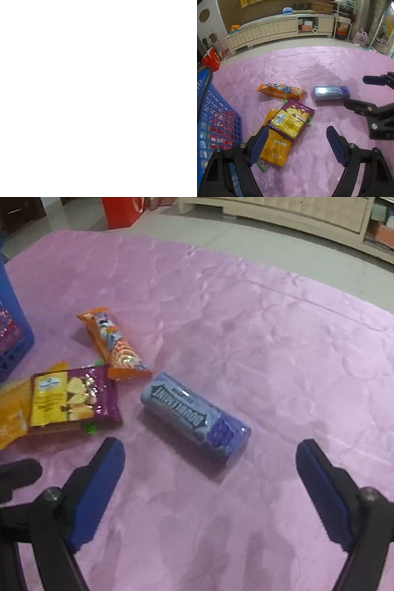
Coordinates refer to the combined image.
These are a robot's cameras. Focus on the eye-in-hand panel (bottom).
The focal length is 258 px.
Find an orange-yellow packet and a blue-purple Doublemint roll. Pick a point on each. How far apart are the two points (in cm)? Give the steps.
Orange-yellow packet: pixel (7, 418), depth ≈ 16.5 cm
Blue-purple Doublemint roll: pixel (195, 418), depth ≈ 16.7 cm
Gap in the image plane ≈ 16.3 cm
Depth gap = 16.7 − 16.5 = 0.2 cm
Straight-line distance = √(gap in the image plane² + depth gap²) = √(16.3² + 0.2²) = 16.3 cm
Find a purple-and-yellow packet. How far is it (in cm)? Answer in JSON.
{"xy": [70, 399], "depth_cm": 17.5}
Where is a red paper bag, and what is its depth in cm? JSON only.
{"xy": [122, 197], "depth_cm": 122.9}
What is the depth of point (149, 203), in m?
1.551
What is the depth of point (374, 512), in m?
0.060
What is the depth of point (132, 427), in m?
0.185
